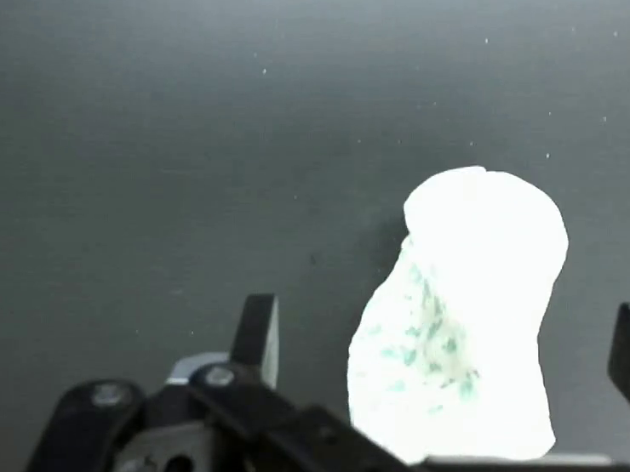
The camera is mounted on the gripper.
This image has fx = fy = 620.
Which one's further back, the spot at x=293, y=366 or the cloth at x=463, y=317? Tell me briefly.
I think the spot at x=293, y=366.
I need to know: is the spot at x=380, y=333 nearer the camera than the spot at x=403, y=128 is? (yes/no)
Yes.
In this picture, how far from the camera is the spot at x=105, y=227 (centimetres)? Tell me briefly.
50.7 cm or so.
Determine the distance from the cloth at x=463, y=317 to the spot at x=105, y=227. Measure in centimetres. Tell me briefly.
I get 32.0 cm.
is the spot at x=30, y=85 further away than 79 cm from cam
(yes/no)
No.
